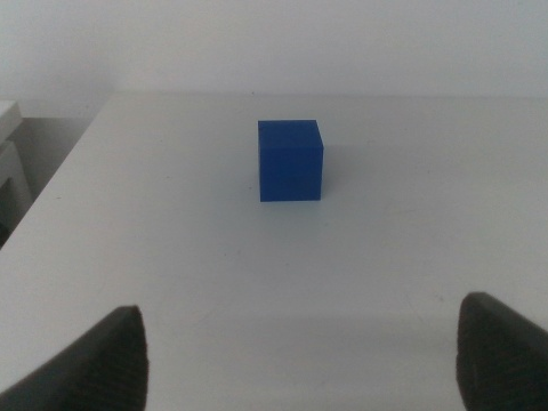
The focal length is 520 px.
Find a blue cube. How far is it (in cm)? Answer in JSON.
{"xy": [291, 143], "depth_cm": 40.9}
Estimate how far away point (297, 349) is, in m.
0.306
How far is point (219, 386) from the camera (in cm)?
28.5
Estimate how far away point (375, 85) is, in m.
0.622
